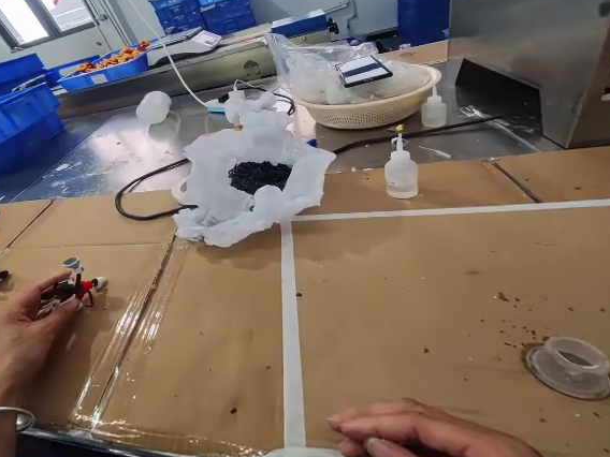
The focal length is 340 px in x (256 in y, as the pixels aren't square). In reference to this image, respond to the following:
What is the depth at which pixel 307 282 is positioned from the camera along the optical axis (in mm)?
404

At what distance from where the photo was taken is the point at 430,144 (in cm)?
60.4

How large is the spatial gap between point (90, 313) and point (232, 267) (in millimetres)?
187

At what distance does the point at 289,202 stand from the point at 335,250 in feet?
0.303

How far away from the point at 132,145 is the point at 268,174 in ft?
1.590

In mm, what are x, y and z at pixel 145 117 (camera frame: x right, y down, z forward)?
(-445, -415, 845)

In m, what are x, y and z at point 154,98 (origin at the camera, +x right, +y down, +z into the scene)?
(-0.417, -0.491, 0.836)

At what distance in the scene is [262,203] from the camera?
39.7 cm

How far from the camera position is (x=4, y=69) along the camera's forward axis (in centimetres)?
120.3

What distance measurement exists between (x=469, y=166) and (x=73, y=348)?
1.917 ft

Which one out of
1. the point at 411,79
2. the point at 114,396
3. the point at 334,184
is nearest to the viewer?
the point at 114,396

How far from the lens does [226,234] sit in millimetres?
414

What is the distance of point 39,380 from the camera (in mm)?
340

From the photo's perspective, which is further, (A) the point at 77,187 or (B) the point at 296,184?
(A) the point at 77,187

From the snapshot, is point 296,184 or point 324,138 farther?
point 324,138

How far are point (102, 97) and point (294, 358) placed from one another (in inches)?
58.69

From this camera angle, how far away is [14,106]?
0.679 meters

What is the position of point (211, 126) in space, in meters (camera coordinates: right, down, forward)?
(-0.258, -0.391, 0.924)

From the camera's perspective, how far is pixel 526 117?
629mm

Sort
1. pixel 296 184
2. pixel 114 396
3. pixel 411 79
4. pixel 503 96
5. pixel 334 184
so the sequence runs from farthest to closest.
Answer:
pixel 503 96 → pixel 411 79 → pixel 334 184 → pixel 296 184 → pixel 114 396

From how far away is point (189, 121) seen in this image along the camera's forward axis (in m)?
0.908

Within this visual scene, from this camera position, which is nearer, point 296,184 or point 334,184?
point 296,184

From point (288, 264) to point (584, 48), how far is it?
0.468 meters
